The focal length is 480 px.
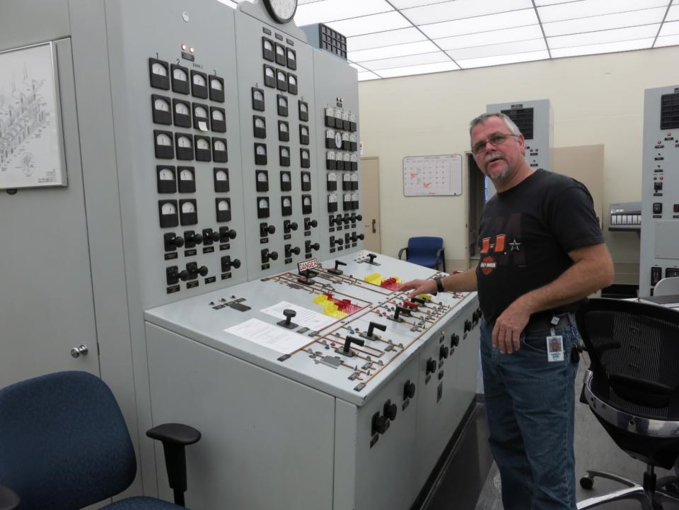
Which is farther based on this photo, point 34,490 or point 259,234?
point 259,234

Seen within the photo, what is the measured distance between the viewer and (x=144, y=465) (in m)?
1.84

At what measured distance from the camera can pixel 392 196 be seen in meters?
6.85

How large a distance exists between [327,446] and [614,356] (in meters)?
1.11

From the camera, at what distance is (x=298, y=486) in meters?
1.52

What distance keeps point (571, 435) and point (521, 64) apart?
5.36 meters

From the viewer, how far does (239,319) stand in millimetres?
1773

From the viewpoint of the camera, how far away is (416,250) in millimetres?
6566

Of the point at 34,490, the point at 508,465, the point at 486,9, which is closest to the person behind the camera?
the point at 34,490

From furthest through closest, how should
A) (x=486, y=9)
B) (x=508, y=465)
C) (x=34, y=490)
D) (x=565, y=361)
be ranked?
(x=486, y=9), (x=508, y=465), (x=565, y=361), (x=34, y=490)

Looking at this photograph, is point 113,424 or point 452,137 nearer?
point 113,424

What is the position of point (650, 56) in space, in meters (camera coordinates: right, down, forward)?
(3.50, -2.24, 5.43)

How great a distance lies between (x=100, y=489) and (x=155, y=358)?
0.43 metres

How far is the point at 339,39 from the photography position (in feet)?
10.2

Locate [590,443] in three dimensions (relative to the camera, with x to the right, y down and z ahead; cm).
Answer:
(141, 106, 271)

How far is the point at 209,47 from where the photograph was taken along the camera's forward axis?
6.42 feet

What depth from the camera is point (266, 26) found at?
2.29m

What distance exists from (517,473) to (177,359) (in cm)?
137

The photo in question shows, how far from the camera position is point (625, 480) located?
7.12ft

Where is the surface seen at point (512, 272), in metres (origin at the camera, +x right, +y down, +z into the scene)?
(0.59, 0.06, 1.64)

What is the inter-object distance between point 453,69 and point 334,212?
4.20 meters

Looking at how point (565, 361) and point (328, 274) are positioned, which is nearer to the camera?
point (565, 361)

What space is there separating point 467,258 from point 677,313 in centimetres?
497
